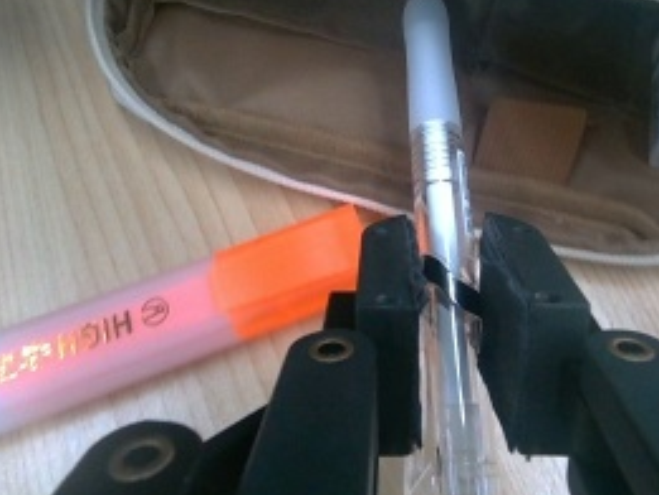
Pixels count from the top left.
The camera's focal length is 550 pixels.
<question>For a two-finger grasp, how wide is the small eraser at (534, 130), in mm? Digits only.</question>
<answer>25</answer>
